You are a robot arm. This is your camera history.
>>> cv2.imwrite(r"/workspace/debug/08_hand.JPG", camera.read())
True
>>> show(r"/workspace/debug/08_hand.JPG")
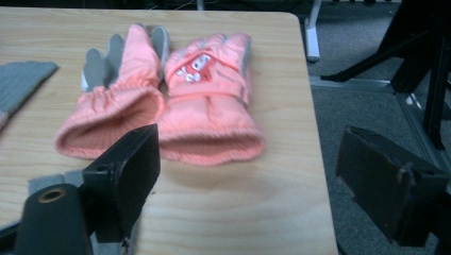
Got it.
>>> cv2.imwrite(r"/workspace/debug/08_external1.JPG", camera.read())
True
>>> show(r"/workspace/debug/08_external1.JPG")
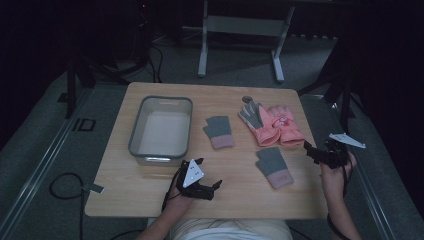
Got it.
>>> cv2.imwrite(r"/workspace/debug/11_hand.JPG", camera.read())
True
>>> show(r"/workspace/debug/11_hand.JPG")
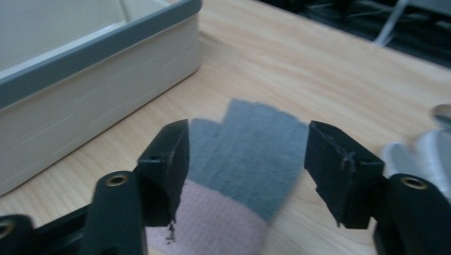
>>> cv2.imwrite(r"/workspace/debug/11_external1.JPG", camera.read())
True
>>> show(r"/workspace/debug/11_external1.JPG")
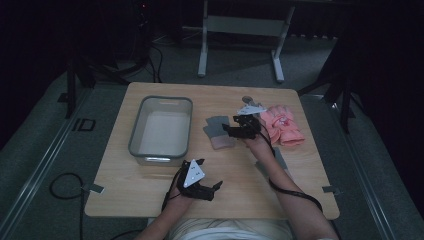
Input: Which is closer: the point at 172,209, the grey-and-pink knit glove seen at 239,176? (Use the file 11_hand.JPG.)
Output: The point at 172,209.
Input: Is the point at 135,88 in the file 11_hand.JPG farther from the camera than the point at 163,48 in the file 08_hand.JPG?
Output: No.
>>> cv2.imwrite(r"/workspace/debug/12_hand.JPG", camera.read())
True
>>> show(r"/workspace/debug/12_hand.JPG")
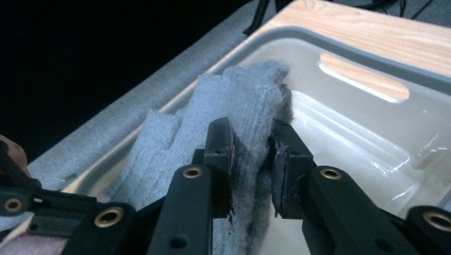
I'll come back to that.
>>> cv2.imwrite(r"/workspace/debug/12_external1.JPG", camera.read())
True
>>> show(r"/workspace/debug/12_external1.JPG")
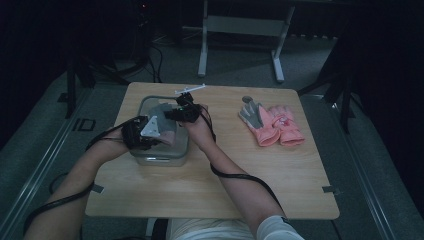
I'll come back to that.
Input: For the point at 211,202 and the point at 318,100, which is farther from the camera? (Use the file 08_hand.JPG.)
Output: The point at 318,100.
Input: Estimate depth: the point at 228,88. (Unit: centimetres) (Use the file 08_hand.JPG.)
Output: ~21 centimeters.
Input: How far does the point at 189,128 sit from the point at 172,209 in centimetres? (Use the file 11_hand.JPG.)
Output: ~15 centimeters.
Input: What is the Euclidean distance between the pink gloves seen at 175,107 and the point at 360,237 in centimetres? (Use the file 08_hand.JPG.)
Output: ~80 centimeters.
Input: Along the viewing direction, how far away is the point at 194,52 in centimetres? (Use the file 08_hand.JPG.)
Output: ~26 centimeters.
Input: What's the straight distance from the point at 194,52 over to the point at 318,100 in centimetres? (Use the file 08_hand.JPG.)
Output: ~99 centimeters.
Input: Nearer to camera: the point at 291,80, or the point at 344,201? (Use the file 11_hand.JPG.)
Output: The point at 344,201.
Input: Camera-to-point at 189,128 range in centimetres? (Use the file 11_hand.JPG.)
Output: ~22 centimeters.
